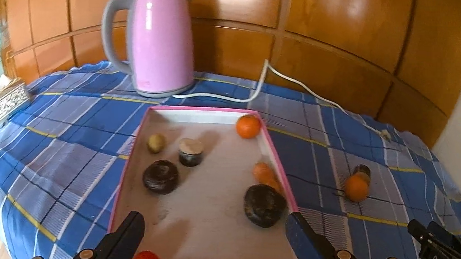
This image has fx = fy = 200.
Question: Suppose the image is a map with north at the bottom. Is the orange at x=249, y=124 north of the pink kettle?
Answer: Yes.

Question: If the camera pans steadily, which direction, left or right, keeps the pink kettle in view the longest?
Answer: Left.

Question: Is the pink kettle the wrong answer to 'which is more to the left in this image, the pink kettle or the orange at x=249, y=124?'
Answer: No.

